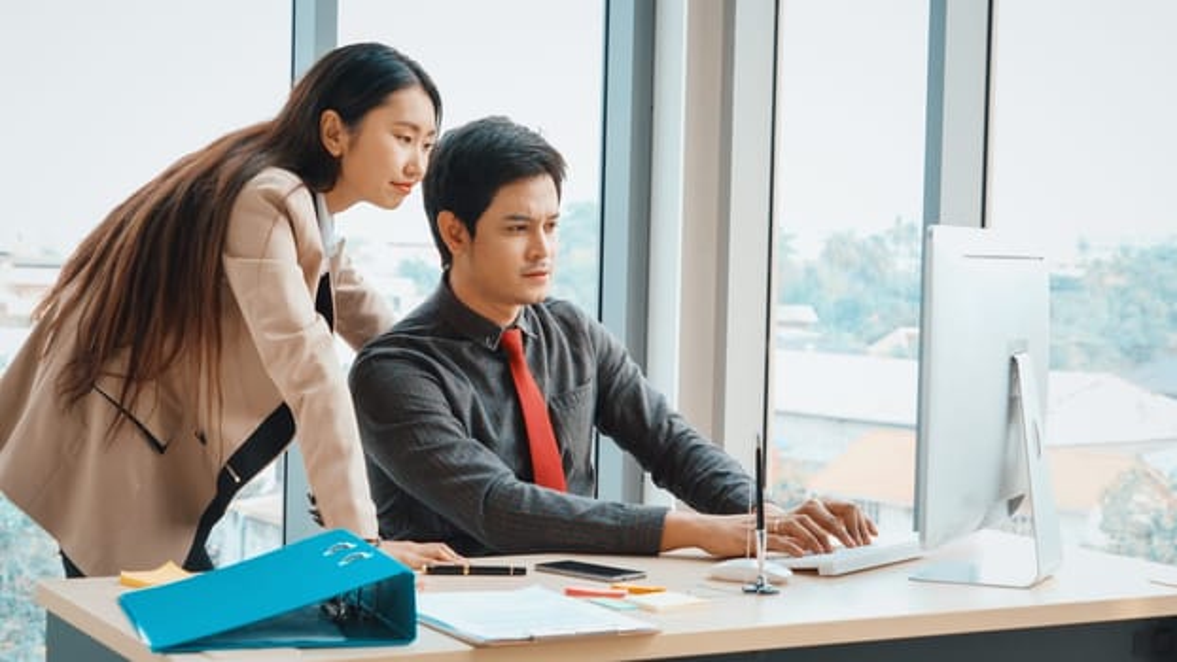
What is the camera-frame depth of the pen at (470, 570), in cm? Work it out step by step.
Edges: (425, 570), (527, 570)
Actual size across the view ~ 13.3 cm
Size in pixels = 527 - 425 = 102 px
Focal length ~ 1610 px
Depth = focal length * actual size / size in pixels = 1610 * 13.3 / 102 = 209.9 cm
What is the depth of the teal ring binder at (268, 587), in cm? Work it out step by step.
Edges: (118, 596), (415, 587)
Actual size across the view ~ 30.6 cm
Size in pixels = sqrt((415 - 118)**2 + (596 - 587)**2) = 297 px
Depth = focal length * actual size / size in pixels = 1610 * 30.6 / 297 = 165.9 cm
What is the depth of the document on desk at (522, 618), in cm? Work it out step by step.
Edges: (425, 626), (630, 615)
Actual size across the view ~ 22.6 cm
Size in pixels = sqrt((630 - 425)**2 + (626 - 615)**2) = 205 px
Depth = focal length * actual size / size in pixels = 1610 * 22.6 / 205 = 177.5 cm
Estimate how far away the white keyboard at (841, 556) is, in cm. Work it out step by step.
Edges: (786, 567), (918, 541)
Actual size across the view ~ 18.8 cm
Size in pixels = sqrt((918 - 786)**2 + (567 - 541)**2) = 135 px
Depth = focal length * actual size / size in pixels = 1610 * 18.8 / 135 = 224.2 cm
